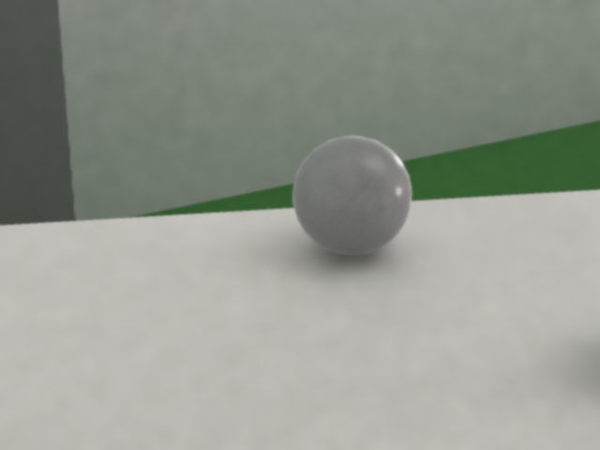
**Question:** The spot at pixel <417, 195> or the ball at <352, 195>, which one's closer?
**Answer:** ball at <352, 195>

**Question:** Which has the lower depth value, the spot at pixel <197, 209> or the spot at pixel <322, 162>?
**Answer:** spot at pixel <322, 162>

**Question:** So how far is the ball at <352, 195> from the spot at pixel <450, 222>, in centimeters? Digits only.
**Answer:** 6.8

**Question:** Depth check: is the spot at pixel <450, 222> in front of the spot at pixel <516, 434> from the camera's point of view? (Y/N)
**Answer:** N.

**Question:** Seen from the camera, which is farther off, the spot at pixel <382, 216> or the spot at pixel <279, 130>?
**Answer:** spot at pixel <279, 130>

